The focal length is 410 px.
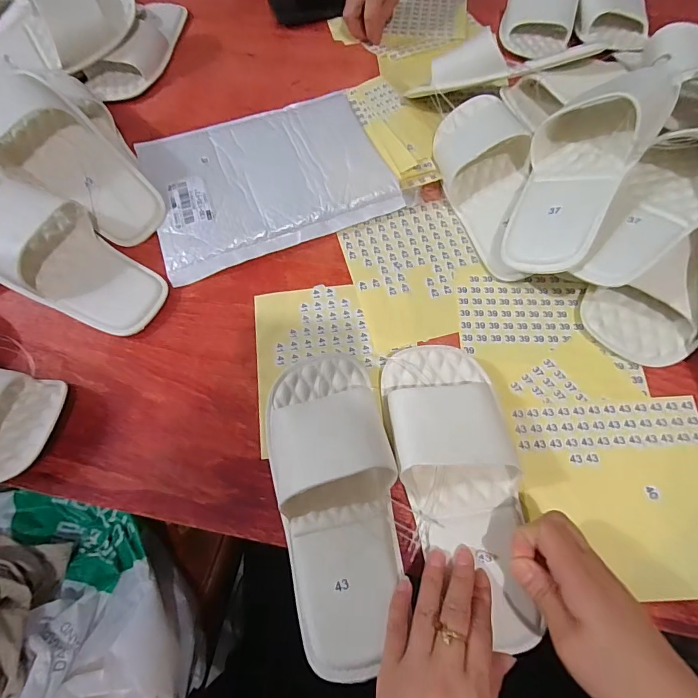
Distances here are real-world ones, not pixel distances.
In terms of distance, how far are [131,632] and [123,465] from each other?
129 mm

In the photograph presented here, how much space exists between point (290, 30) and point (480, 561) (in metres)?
0.752

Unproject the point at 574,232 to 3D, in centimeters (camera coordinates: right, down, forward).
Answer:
(19.9, -10.3, 36.0)

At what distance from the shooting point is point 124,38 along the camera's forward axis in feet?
1.788

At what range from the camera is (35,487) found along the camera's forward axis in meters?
0.353

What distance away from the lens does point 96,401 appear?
0.387 metres

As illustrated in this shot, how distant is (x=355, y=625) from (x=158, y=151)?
21.25 inches

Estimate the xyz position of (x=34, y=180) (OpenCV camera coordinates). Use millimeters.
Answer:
(-335, -180, 434)

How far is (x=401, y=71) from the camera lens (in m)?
0.580

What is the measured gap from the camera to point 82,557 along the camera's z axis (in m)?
0.362

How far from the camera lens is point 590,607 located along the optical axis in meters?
0.240

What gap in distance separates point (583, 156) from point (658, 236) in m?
0.103

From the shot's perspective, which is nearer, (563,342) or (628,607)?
(628,607)

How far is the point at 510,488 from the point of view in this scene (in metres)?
0.335

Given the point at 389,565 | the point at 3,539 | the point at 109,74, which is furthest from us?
the point at 109,74

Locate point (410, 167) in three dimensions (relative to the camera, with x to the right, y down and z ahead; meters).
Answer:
(0.072, -0.214, 0.481)

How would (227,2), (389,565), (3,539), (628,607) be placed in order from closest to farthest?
1. (628,607)
2. (389,565)
3. (3,539)
4. (227,2)

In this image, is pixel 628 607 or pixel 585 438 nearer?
pixel 628 607

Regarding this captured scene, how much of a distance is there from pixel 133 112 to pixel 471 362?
543 mm

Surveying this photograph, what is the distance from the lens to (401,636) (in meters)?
0.271

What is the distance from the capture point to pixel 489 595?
0.951 feet

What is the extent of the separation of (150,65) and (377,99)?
1.054 ft

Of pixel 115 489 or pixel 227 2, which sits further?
pixel 227 2
